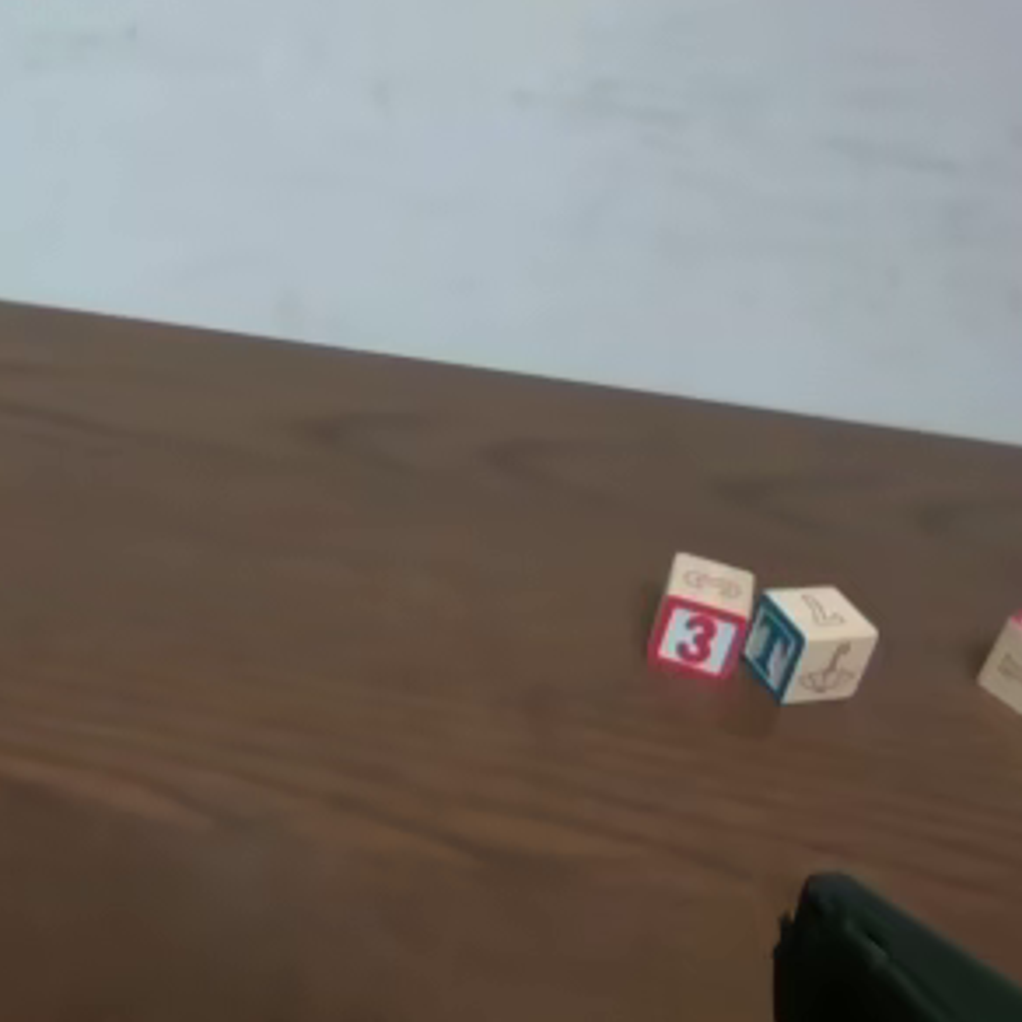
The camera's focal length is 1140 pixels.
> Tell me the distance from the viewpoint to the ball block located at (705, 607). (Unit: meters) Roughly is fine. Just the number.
0.39
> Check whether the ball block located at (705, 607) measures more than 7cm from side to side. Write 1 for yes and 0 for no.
0
